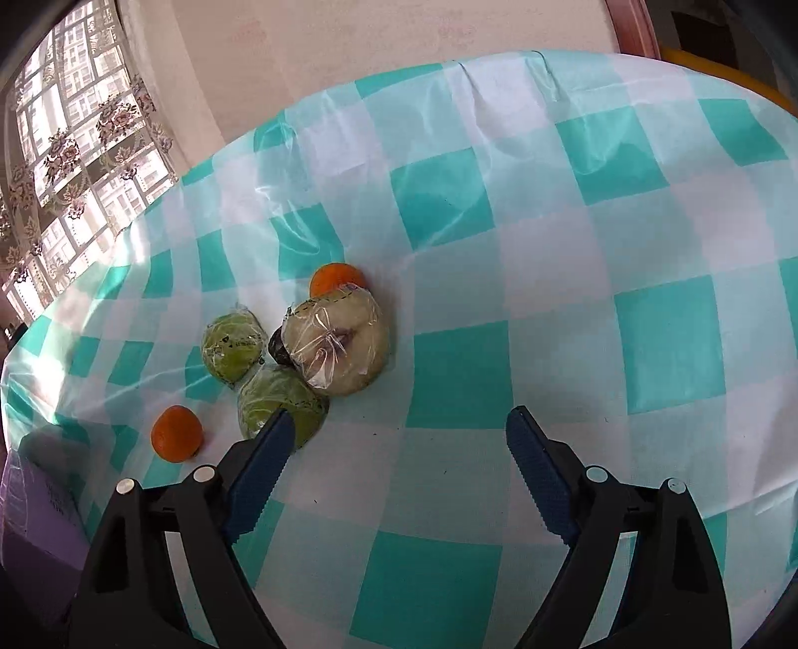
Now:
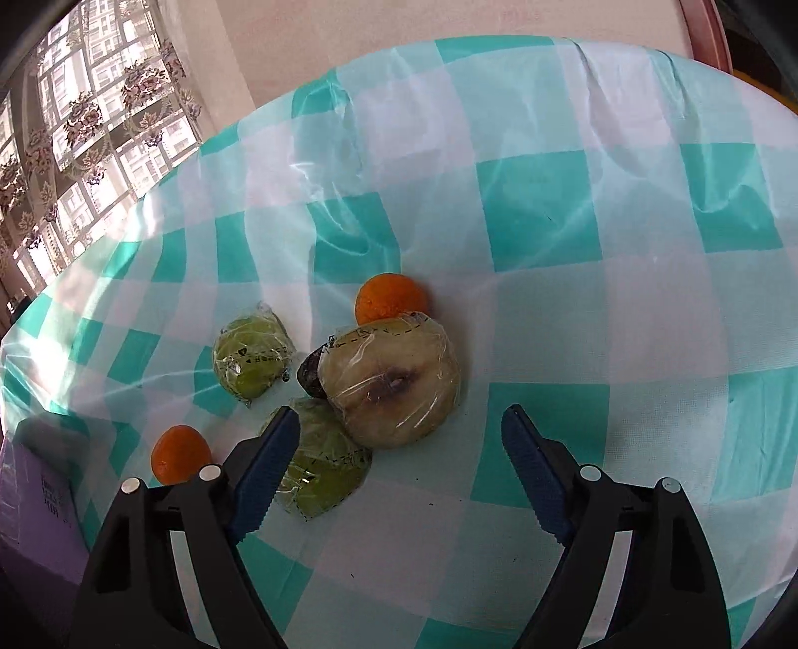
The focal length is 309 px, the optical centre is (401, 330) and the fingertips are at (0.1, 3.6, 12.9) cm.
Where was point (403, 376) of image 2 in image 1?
[344, 333]
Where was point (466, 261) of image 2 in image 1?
[390, 247]
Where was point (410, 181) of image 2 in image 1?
[344, 192]
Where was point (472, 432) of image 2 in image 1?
[403, 374]
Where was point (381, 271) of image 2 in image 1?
[328, 262]
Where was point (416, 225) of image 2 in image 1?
[351, 225]
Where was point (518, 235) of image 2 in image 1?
[428, 221]
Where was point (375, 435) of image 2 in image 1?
[328, 383]
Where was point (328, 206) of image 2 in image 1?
[286, 219]
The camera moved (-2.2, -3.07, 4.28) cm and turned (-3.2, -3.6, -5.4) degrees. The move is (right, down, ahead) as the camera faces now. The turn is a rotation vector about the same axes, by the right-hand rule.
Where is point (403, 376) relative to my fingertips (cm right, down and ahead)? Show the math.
Match in image 1: (344, 333)
Lens distortion: small
With the camera's turn undone = (344, 333) rotated by (3.2, 3.6, 5.4) degrees = (365, 311)
Disparity in y = 311 - 376 = -65 px
Pixels from centre = 311 - 330 = -19 px
Depth = (focal length * move down - pixels from centre * move ahead) / disparity = (309 * (-3.07) - (-19) * 4.28) / (-65) = (-948.63 - (-81.32)) / (-65) = -867.31 / (-65) = 13.3 cm
Right of the camera = (x - centre x) * depth / focal length = (403 - 401) * 13.3 / 309 = 0.1 cm
Down from the camera = (y - centre y) * depth / focal length = (376 - 330) * 13.3 / 309 = 2.0 cm
From the fingertips = (right, down, depth) - fingertips = (0.1, 2.0, 13.3) - (0.1, 3.6, 12.9) = (0.0, -1.6, 0.4) cm
Between the fingers? maybe
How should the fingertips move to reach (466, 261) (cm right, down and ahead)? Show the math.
Match in image 1: (390, 247)
Lens distortion: small
With the camera's turn undone = (390, 247) rotated by (3.2, 3.6, 5.4) degrees = (418, 228)
Disparity in x = 418 - 466 = -48 px
Pixels from centre = 418 - 401 = 17 px
Depth = (focal length * move right - pixels from centre * move ahead) / disparity = (309 * (-2.2) - 17 * 4.28) / (-48) = (-679.8 - 72.76) / (-48) = -752.56 / (-48) = 15.7 cm
Right of the camera = (x - centre x) * depth / focal length = (466 - 401) * 15.7 / 309 = 3.3 cm
Down from the camera = (y - centre y) * depth / focal length = (261 - 330) * 15.7 / 309 = -3.5 cm
From the fingertips = (right, down, depth) - fingertips = (3.3, -3.5, 15.7) - (0.1, 3.6, 12.9) = (3.2, -7.1, 2.8) cm
Between the fingers? no
